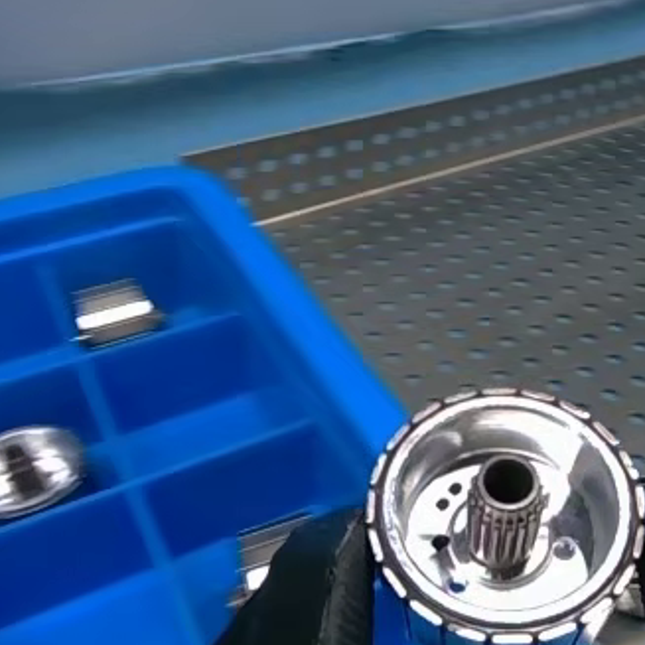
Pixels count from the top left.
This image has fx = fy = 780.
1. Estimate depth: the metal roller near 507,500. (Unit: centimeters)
about 10.5 cm
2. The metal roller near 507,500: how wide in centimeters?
about 3.7 cm
